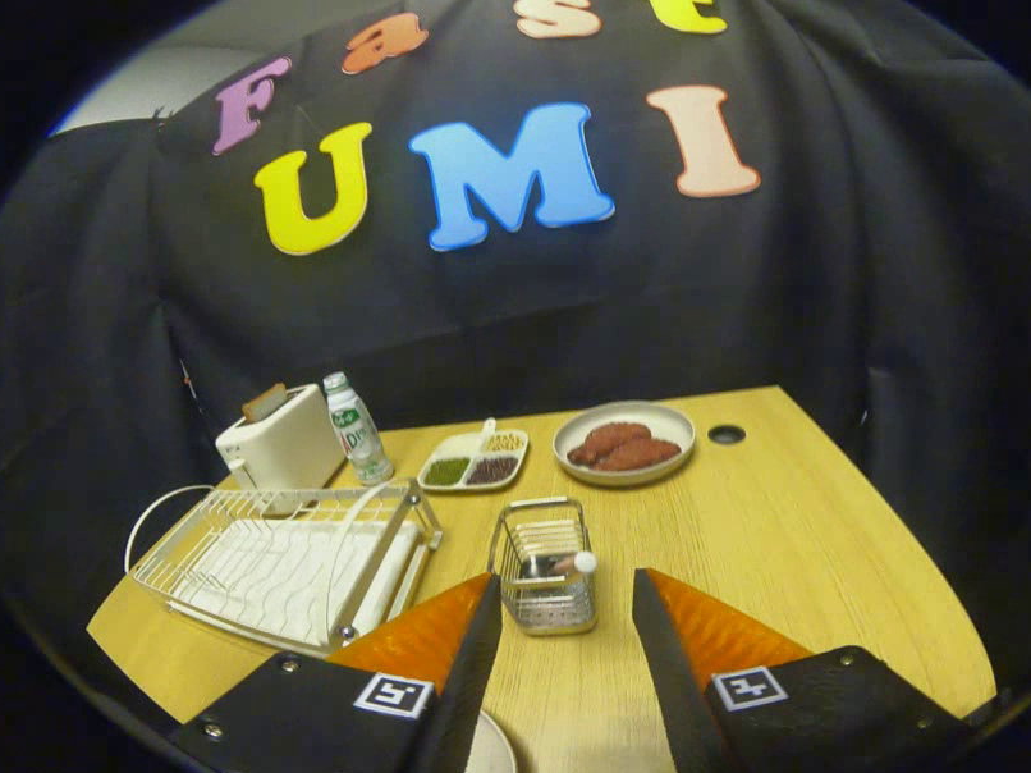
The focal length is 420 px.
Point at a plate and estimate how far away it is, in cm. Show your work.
Pixel: (668, 425)
Edges: (554, 443), (693, 443)
Apparent span = 693 - 554 = 139 px
True span ~ 20.0 cm
Distance = focal length * true span / apparent span = 420 * 20.0 / 139 = 60.4 cm
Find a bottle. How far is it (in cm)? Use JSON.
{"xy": [349, 415], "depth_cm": 55.3}
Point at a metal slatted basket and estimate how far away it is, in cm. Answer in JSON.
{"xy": [543, 559], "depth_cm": 35.8}
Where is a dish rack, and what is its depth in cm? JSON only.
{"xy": [287, 566], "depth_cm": 40.5}
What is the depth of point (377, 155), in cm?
59.4
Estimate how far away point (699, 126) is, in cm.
55.5
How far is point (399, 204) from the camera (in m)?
0.648
